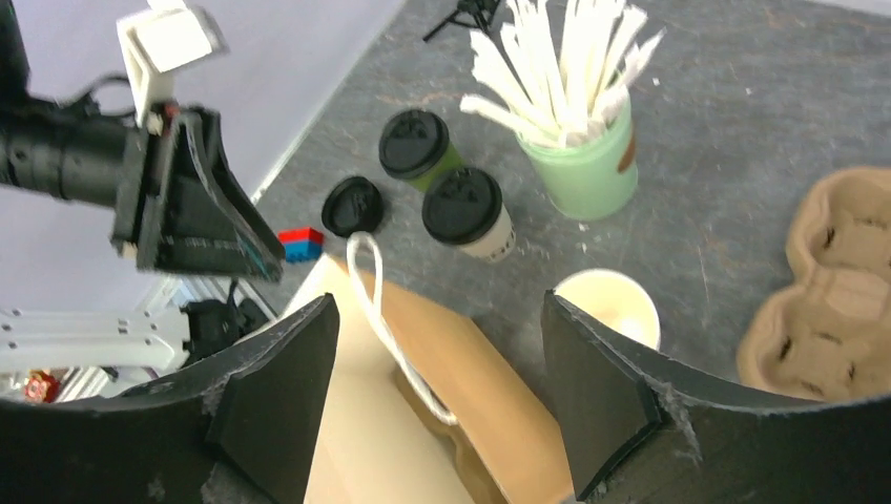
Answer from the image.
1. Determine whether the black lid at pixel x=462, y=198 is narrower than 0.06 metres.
no
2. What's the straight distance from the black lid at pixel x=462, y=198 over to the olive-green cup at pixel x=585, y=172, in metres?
approx. 0.125 metres
